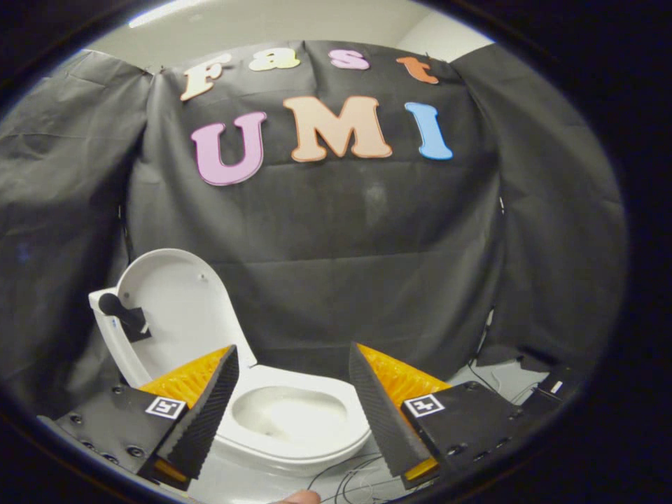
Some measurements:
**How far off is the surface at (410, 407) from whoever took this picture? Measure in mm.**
Depth: 67 mm.

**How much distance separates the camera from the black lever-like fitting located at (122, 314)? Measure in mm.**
I'd say 268 mm.

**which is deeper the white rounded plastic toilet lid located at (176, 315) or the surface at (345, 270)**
That would be the surface at (345, 270).

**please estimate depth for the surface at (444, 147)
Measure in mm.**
Somewhere near 713 mm.

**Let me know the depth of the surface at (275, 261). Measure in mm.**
It's roughly 731 mm from the lens.

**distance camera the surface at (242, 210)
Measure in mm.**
The surface at (242, 210) sits about 712 mm away.

